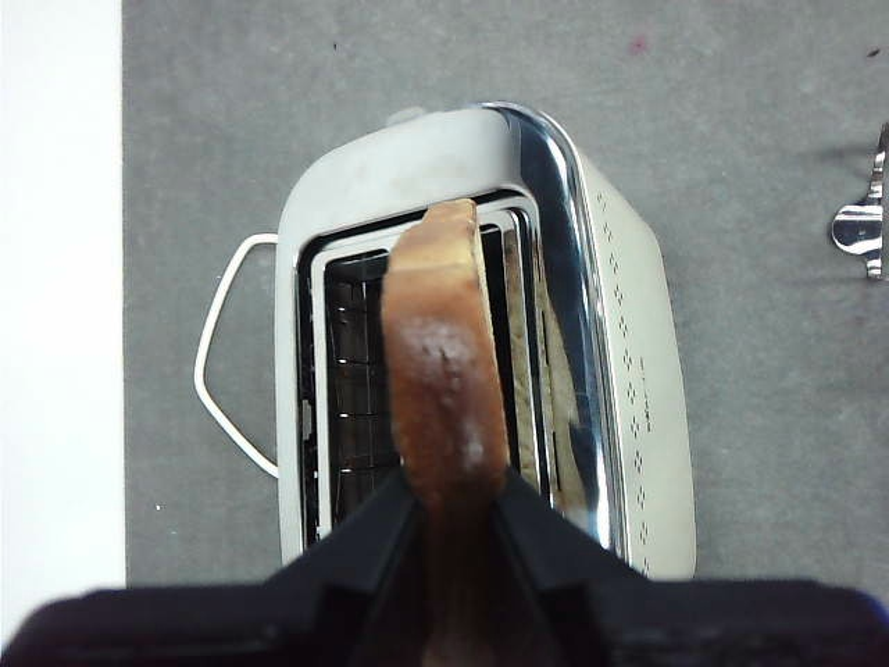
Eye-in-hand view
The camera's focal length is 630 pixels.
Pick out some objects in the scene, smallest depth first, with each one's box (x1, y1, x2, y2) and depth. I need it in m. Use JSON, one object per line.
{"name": "white toaster", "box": [194, 103, 696, 578], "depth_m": 0.224}
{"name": "shiny metal clip", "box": [831, 122, 889, 281], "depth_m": 0.342}

